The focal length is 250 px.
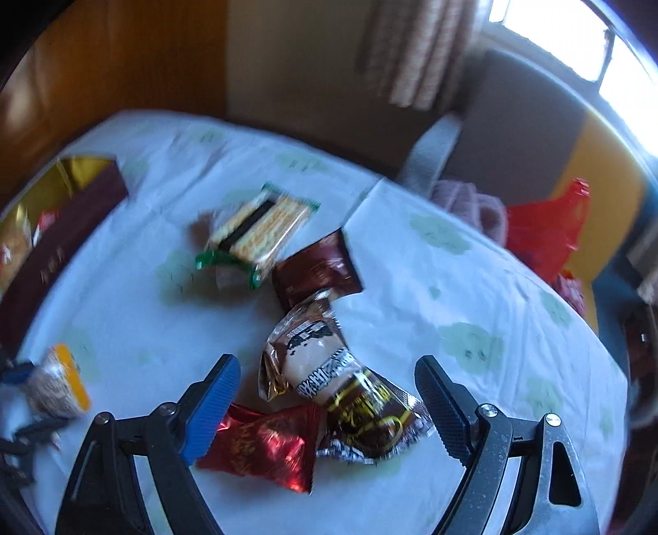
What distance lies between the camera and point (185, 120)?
13.59 inches

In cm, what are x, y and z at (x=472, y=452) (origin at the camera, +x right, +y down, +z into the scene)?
(4.3, 4.9, 5.4)

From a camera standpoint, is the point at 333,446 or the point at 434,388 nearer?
the point at 434,388

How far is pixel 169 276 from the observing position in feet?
0.594

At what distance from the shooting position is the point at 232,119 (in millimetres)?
1450

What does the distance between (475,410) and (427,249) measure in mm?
185

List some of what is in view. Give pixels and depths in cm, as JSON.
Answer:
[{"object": "dark brown packet", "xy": [316, 271], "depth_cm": 16.2}, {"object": "shiny red packet", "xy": [267, 444], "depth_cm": 11.2}, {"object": "green cracker pack", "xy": [263, 230], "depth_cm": 18.3}]

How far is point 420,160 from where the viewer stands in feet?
1.292

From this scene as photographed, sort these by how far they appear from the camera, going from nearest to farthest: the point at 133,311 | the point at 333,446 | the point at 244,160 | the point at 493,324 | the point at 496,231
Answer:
1. the point at 333,446
2. the point at 133,311
3. the point at 493,324
4. the point at 244,160
5. the point at 496,231

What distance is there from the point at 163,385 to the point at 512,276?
1.110 feet

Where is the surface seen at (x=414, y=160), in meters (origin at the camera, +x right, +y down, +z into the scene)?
(0.158, -0.228, 0.396)

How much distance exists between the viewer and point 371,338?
17.6 cm

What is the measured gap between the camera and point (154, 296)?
0.556 ft

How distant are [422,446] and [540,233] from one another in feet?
1.573

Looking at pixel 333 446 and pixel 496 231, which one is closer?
pixel 333 446

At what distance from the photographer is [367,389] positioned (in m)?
0.126

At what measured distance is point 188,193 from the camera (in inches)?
9.13

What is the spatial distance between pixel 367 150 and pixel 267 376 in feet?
4.241
